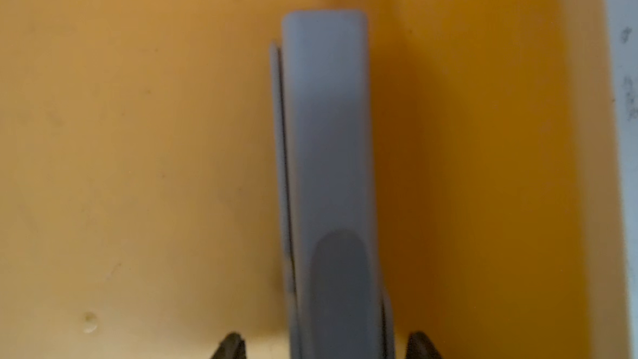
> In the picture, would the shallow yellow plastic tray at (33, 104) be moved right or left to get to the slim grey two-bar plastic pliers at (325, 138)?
Right.
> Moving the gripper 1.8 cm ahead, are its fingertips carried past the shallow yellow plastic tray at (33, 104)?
No.
